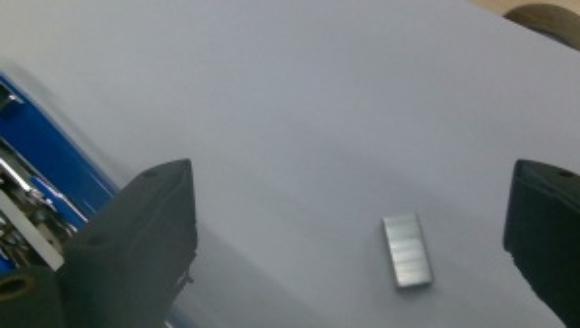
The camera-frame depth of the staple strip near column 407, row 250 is 5.6 inches.
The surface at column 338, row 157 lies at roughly 6.6 inches from the camera.
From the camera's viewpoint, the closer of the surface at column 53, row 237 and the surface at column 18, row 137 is the surface at column 53, row 237.
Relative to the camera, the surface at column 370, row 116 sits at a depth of 6.8 inches.
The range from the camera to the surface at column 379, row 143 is 6.6 inches.
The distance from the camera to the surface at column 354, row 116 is 6.9 inches.
